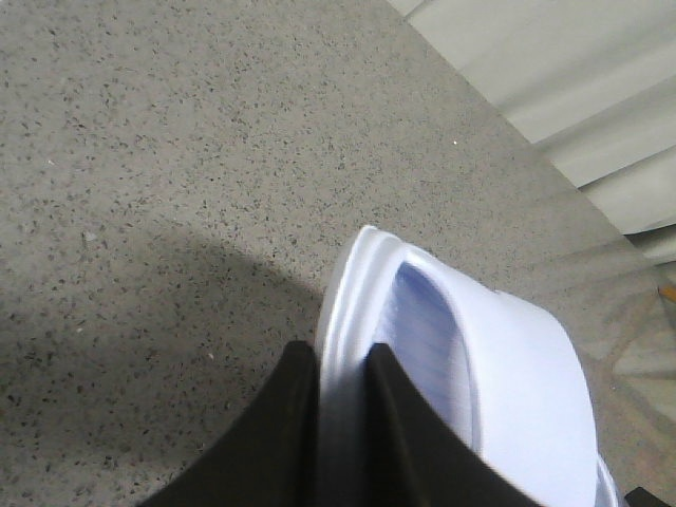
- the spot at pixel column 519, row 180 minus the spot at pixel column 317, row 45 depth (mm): 187
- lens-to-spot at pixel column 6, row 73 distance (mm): 222
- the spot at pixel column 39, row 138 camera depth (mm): 223
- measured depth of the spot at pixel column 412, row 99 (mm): 463
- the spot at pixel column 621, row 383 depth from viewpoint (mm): 590
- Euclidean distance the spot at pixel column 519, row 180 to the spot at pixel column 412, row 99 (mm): 183
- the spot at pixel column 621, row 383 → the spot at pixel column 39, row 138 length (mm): 614
